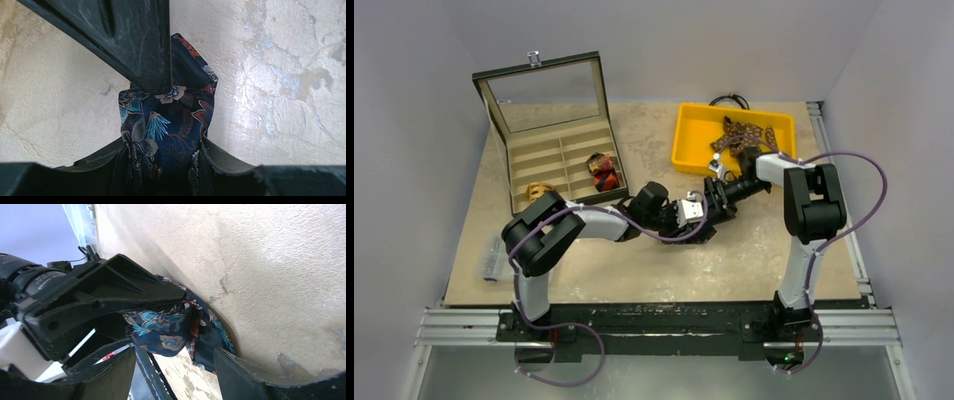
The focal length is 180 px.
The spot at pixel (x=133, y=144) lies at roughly 9.9 cm from the camera.
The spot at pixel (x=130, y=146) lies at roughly 9.8 cm from the camera.
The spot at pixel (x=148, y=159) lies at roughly 9.2 cm from the camera.
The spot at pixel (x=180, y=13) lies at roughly 17.3 cm from the camera.
